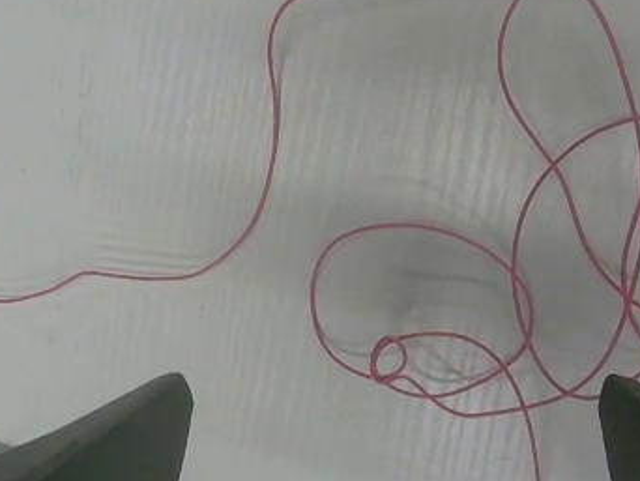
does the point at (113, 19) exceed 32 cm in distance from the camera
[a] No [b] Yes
a
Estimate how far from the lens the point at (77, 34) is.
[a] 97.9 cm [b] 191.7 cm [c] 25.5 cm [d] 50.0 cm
c
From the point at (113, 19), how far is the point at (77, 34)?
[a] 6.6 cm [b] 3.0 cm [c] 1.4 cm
c
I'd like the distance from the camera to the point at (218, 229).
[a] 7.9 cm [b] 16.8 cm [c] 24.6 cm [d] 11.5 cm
c
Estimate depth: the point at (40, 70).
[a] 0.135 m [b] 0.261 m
b
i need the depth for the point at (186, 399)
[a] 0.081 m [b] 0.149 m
b
